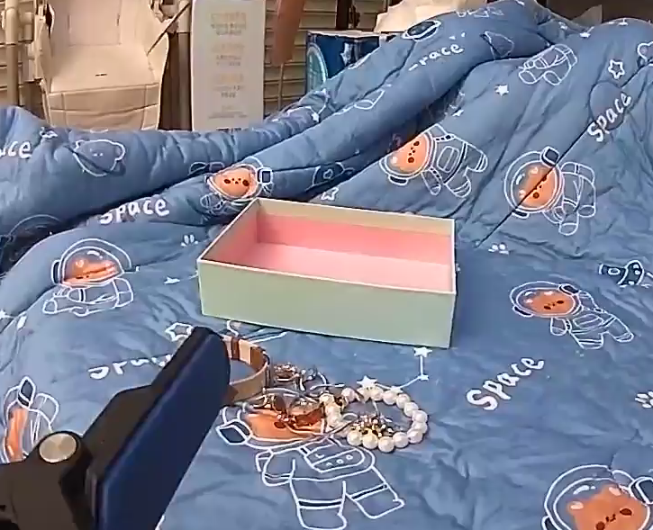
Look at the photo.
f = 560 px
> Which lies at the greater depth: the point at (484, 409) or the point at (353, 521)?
The point at (484, 409).
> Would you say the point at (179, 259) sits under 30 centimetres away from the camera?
No.
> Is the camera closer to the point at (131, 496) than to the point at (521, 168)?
Yes.
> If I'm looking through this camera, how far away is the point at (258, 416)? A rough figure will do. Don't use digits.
Thirty-four centimetres.
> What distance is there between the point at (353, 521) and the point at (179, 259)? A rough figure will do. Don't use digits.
Thirty-three centimetres.
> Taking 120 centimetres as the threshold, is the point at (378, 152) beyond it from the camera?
No.
